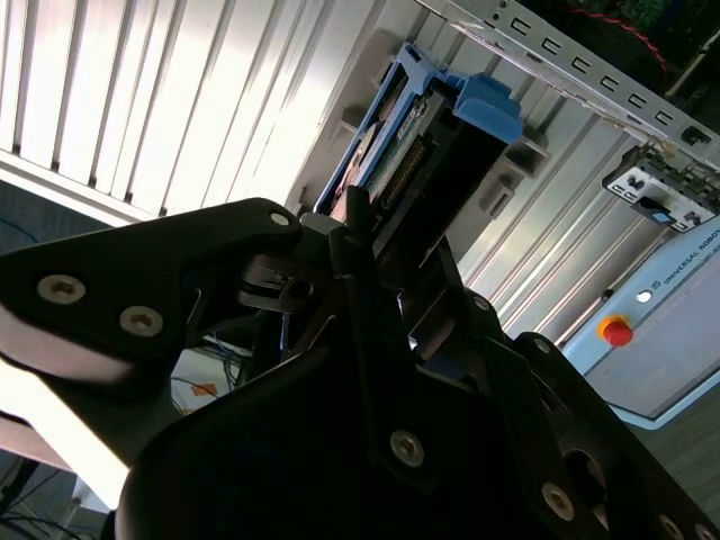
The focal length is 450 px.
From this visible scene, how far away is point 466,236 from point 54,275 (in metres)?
0.461

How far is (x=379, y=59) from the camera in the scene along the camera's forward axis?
1.349 ft

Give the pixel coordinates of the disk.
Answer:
(411, 158)

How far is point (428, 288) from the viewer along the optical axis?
0.454ft

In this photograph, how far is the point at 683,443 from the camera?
2016mm

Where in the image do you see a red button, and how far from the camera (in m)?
[613,329], 0.508 m

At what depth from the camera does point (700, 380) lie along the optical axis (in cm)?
59.6

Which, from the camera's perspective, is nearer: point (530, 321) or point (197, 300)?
point (197, 300)

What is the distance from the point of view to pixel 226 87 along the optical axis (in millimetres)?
432

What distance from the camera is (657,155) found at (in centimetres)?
33.3

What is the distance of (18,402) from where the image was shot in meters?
0.072

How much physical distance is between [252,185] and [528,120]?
29.3 centimetres

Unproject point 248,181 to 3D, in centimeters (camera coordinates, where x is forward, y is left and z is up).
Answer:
(48.2, 12.0, 9.3)

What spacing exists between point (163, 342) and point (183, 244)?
2.6 cm

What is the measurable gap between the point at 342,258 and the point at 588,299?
1.745ft

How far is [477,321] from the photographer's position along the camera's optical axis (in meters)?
0.115

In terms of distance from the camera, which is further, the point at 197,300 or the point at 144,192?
the point at 144,192

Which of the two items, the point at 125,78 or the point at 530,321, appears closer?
the point at 125,78

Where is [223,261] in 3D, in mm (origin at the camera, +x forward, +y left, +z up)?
(96, 29, 1)
